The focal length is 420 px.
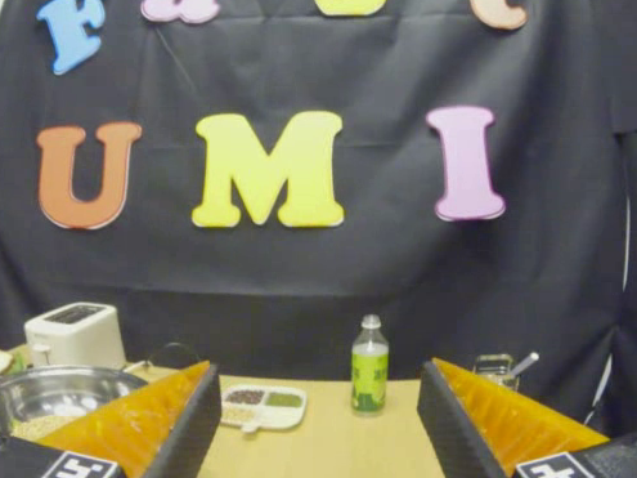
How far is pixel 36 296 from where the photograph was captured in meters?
0.908

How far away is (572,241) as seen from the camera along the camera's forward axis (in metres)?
0.890

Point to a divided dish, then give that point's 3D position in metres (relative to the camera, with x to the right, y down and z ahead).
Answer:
(263, 403), at (-0.098, 0.338, 0.688)

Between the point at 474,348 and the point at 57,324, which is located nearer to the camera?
the point at 57,324

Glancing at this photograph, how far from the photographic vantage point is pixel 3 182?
0.899 meters

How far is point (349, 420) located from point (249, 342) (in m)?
0.376

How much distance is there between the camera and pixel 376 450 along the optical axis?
55.1 centimetres

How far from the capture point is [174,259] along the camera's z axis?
0.946m

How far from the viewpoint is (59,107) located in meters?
0.906

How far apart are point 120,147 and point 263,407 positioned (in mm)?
753

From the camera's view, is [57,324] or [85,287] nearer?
[57,324]

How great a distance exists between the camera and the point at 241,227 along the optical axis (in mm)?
950

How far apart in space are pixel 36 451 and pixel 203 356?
0.949m

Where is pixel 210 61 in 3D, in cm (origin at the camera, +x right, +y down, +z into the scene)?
(-27.6, -50.7, 93.6)

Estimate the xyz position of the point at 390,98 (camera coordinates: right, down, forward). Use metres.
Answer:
(0.174, -0.378, 0.925)

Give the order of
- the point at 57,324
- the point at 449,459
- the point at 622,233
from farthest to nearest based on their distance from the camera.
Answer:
the point at 622,233, the point at 57,324, the point at 449,459

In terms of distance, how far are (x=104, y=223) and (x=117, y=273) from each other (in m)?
0.144

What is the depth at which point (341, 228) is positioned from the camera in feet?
3.087
